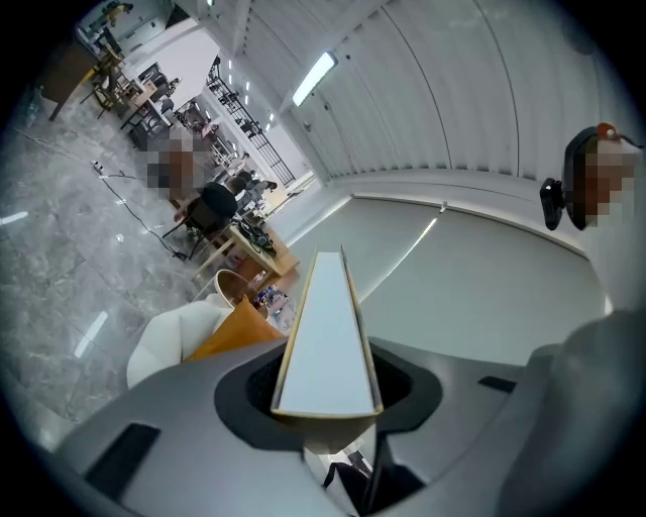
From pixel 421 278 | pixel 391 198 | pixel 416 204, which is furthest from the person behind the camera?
pixel 391 198

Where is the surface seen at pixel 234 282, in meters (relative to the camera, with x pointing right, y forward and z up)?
(-0.883, 1.350, -0.229)

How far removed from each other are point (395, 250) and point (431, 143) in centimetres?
127.8

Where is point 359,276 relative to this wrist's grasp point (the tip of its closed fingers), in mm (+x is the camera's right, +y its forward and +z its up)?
(319, 1316, -113)

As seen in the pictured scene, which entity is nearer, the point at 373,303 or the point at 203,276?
the point at 373,303

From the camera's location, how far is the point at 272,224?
138.94 inches

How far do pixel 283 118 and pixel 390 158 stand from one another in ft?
7.86

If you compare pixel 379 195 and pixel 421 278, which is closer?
pixel 421 278

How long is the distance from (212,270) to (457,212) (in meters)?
3.01

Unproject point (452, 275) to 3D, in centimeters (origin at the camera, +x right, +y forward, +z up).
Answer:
(93.6, 93.1, -12.1)

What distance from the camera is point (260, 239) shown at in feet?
5.72

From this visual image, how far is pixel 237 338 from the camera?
2.033 feet

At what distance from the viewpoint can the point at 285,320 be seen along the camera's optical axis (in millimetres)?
1345

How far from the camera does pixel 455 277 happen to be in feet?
2.98

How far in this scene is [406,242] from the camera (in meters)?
1.37

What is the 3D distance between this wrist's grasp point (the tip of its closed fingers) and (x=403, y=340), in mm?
1024

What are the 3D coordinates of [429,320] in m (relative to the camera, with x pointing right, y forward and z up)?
(0.681, 0.848, -0.406)

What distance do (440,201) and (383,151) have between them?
1.09m

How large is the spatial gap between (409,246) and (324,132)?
255.1cm

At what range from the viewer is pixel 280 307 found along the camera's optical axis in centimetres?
145.4

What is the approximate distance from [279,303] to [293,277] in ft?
1.77

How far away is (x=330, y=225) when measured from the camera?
232.8 centimetres

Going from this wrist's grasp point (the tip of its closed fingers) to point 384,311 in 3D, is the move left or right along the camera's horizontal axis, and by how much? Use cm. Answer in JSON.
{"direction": "right", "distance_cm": 43.1}

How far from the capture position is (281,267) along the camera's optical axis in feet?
6.13

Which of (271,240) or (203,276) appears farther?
(271,240)

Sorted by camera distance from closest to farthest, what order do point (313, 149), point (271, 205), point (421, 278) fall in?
point (421, 278) < point (313, 149) < point (271, 205)

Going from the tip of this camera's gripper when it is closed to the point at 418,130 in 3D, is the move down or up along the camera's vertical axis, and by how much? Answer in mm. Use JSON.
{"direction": "up", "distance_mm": 1447}
